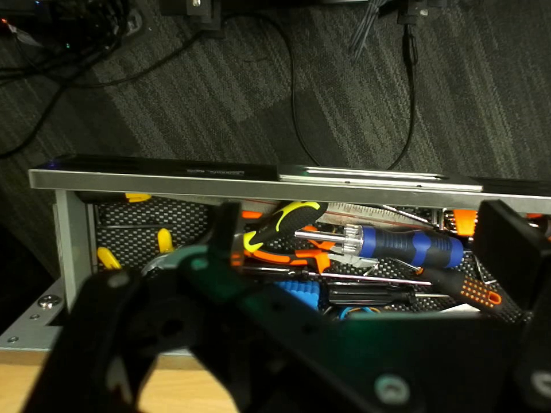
Of pixel (296, 225) and pixel (19, 167), the lower depth value goes to pixel (296, 225).
Measured in 3D, the distance from pixel (68, 119) to pixel (243, 55) is 519 mm.
The distance from the camera to pixel (382, 113) comes out to 1184 mm.
